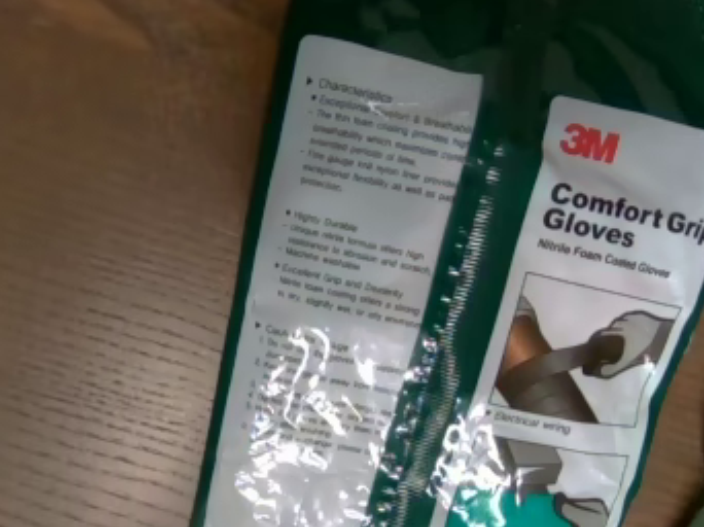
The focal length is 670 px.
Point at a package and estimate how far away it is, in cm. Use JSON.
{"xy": [521, 138], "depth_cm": 17.8}
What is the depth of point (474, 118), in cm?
17.8
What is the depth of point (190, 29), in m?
0.188
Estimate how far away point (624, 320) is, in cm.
18.9
